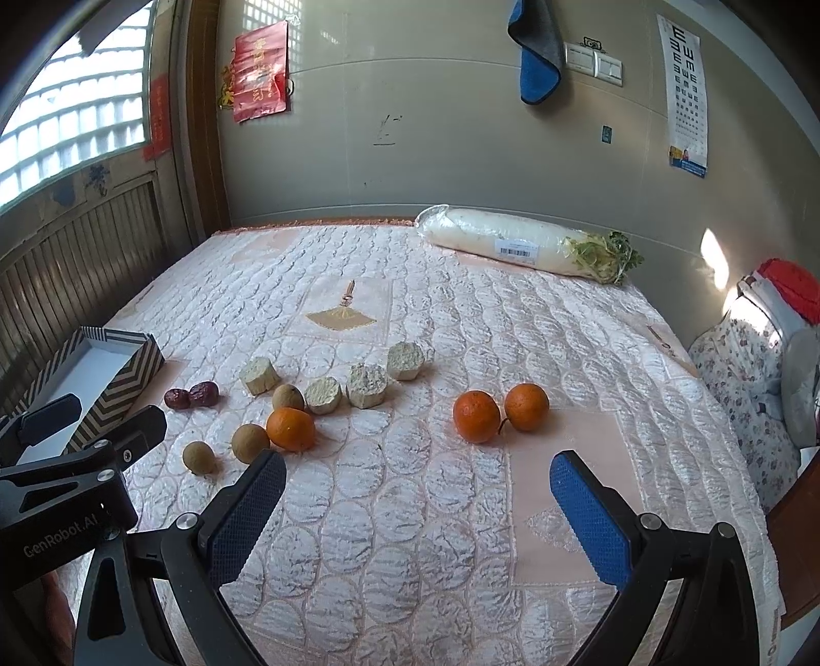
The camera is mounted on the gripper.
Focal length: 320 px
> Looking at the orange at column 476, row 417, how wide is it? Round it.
0.03 meters
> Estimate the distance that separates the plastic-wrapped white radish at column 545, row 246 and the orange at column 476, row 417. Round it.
0.30 meters
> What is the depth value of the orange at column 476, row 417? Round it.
0.19 meters
